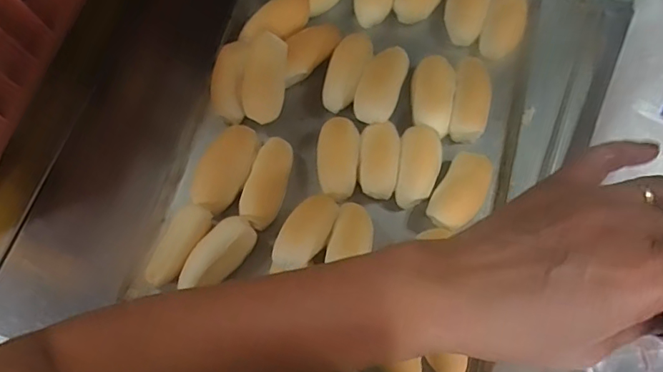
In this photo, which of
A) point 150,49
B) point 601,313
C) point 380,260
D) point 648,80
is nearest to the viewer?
point 601,313

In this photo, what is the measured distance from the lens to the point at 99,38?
587 mm

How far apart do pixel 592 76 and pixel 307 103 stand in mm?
302

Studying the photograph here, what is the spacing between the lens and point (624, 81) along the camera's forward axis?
0.478 meters

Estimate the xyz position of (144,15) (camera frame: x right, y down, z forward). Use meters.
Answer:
(-0.245, -0.223, 0.642)

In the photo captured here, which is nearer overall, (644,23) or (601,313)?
(601,313)

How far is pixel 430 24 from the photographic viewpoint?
1.755ft

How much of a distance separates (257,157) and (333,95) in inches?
3.87

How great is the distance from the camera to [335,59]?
491 mm

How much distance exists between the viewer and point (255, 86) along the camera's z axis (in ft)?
1.551

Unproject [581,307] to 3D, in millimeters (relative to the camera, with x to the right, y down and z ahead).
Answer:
(96, 47, 187)

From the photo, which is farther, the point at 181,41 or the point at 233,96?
the point at 181,41

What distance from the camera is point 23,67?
1.503ft

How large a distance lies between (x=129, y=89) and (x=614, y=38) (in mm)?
586

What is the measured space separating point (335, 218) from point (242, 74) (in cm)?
16.7

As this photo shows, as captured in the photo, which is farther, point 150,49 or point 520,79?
point 150,49

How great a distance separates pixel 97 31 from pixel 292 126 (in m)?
0.278

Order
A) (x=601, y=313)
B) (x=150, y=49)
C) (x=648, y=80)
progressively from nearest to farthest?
(x=601, y=313) < (x=648, y=80) < (x=150, y=49)

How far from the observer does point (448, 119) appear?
18.80 inches

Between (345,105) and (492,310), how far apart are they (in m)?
0.318

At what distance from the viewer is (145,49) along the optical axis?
658 mm

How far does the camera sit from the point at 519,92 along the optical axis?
0.503 meters

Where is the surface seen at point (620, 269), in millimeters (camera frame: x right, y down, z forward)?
(107, 31, 180)
